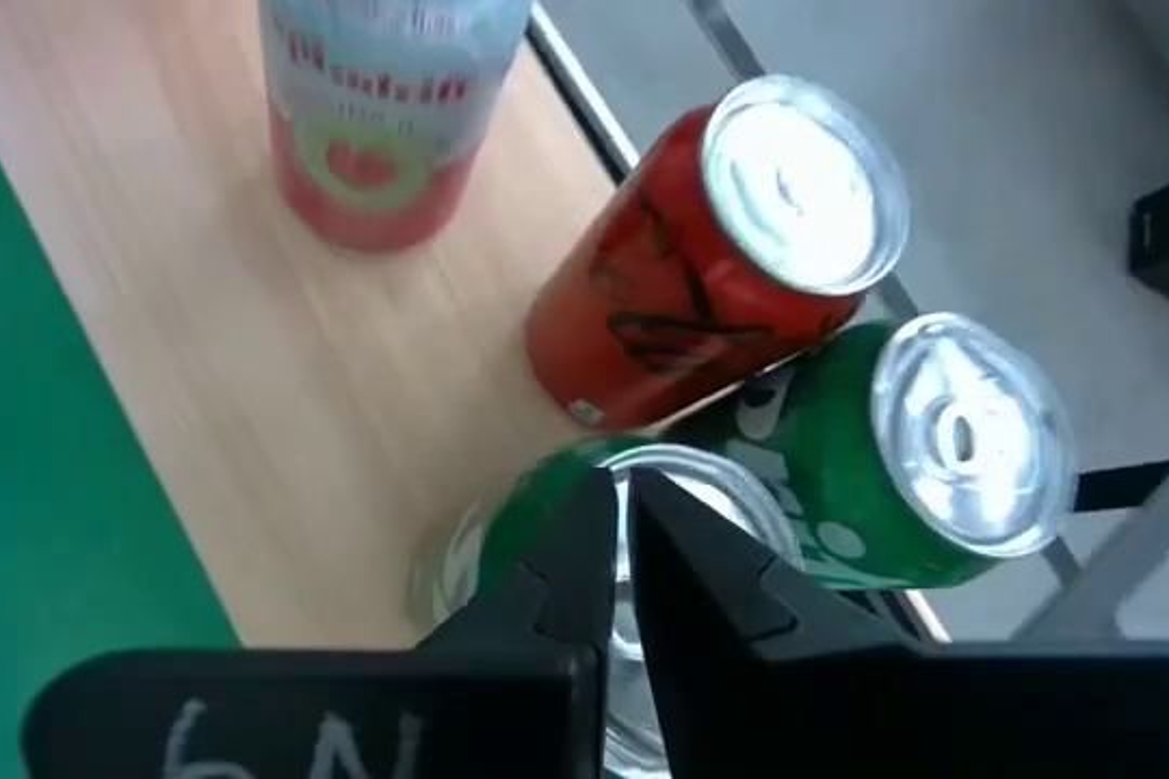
If the image were displayed upside down on a monitor, which of the silver lid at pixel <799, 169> or the green soda can at pixel <901, 436> would a viewer see further up the screen?
the green soda can
If the image were rotated by four quarter turns, would the silver lid sit on the left or right?
right
